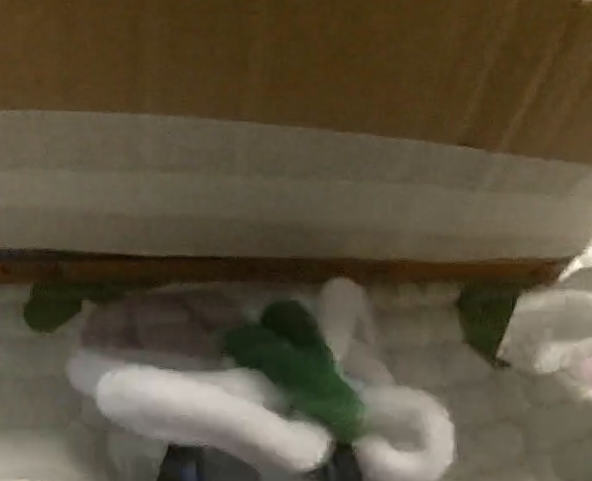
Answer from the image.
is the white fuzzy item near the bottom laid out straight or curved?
It's curved, with a loop on the right side.

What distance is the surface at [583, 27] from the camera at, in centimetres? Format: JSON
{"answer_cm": 9.8}

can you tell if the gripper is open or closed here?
Not clearly, only dark parts show at the bottom edge and the fuzzy white and green item covers the area around them.

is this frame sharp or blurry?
It's blurry, with soft edges across most of the frame.

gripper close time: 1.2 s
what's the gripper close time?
The gripper close time is 1.2 s.

